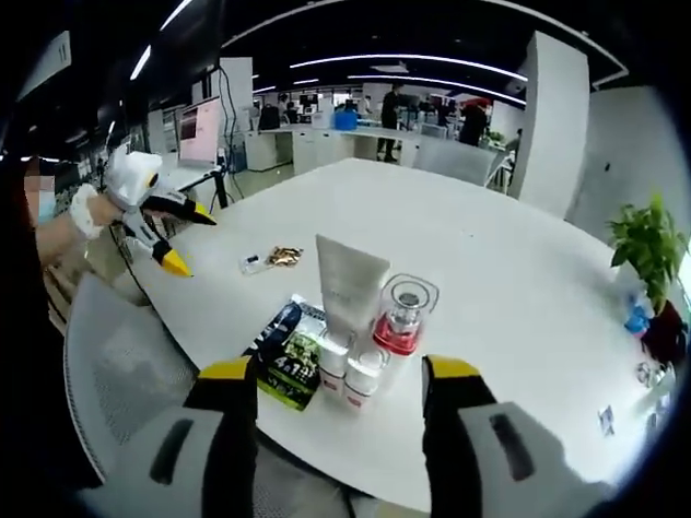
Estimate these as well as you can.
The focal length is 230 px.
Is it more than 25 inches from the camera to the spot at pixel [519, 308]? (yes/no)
no
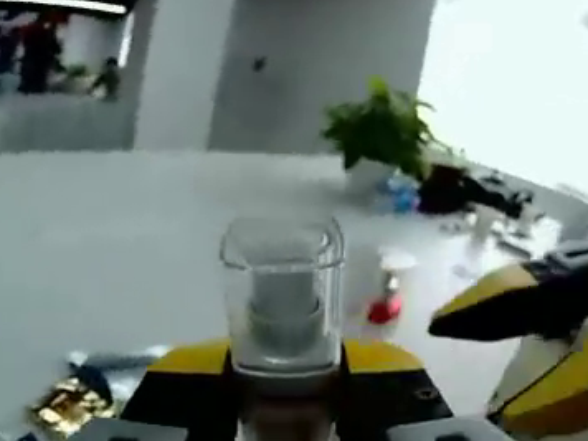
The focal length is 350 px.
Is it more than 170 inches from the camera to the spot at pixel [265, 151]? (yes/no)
no
